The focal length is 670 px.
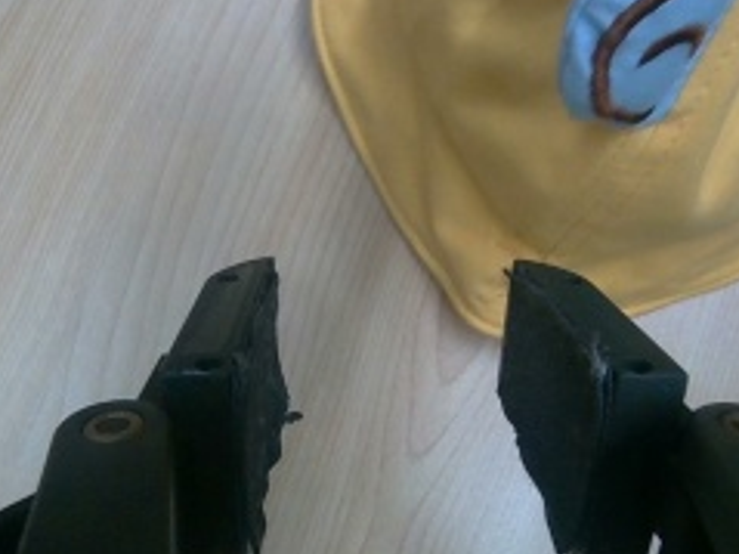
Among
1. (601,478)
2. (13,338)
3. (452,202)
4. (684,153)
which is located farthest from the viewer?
(13,338)

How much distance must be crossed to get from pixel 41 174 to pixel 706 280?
242 mm

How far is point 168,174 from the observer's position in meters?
0.248

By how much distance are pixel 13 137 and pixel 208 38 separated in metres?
0.084

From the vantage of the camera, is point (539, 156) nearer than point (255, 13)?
Yes

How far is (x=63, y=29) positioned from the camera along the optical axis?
10.09 inches

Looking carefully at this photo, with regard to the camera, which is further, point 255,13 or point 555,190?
point 255,13

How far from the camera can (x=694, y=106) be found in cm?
15.2

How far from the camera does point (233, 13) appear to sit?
10.14 inches

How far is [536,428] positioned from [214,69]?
20.5 cm

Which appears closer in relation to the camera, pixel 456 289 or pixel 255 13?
pixel 456 289

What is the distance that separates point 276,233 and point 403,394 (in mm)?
74

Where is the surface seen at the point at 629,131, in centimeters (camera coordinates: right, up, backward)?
(5.8, 3.3, -15.6)

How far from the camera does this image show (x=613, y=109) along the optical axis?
5.49 inches

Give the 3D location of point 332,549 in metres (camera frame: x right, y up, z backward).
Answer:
(-0.013, -0.094, -0.228)

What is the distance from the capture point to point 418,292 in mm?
242

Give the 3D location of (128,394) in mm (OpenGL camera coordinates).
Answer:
(-87, -42, -235)

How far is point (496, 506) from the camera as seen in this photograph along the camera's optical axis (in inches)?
9.09

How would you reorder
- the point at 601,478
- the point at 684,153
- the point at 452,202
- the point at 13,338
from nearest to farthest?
the point at 601,478
the point at 684,153
the point at 452,202
the point at 13,338

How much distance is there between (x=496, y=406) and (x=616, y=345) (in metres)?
0.159

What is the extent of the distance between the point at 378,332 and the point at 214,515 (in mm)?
162

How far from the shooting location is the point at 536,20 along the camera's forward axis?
166 millimetres

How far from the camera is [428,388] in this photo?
0.237m
